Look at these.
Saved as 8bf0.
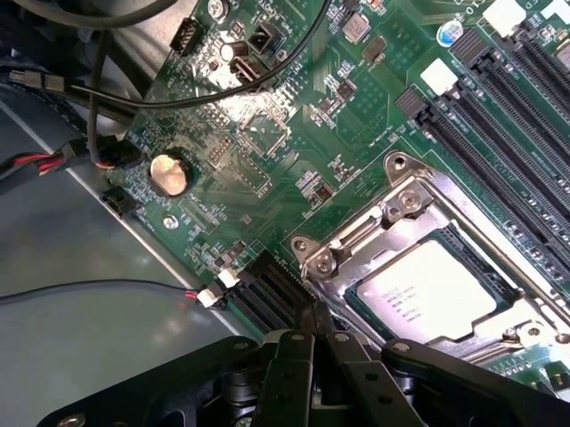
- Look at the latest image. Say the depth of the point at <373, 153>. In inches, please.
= 5.3
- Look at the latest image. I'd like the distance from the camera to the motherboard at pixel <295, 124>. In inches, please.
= 5.5
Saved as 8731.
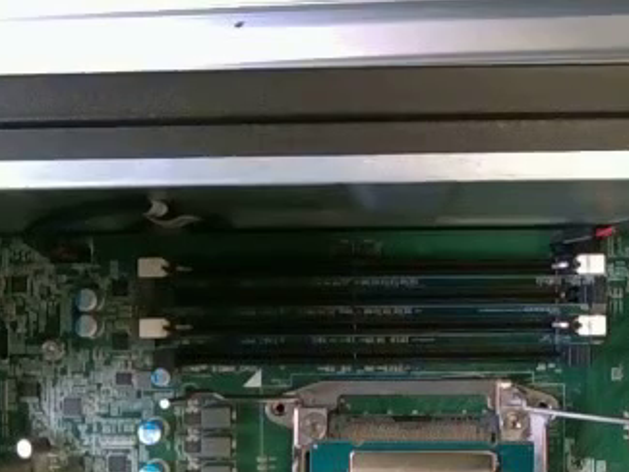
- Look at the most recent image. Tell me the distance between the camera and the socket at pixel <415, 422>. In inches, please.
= 10.4
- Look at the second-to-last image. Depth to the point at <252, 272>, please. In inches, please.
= 6.1
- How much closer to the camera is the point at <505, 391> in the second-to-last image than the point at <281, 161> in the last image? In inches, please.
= 1.8
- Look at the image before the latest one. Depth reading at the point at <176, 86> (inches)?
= 6.0
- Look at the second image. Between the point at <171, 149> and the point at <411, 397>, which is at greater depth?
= point at <411, 397>
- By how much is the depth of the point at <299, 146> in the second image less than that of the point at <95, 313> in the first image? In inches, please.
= 1.0
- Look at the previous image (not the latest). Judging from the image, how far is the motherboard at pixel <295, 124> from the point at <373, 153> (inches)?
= 1.3
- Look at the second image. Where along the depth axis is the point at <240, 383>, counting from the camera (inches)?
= 10.9
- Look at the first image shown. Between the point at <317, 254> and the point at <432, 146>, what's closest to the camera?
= point at <432, 146>
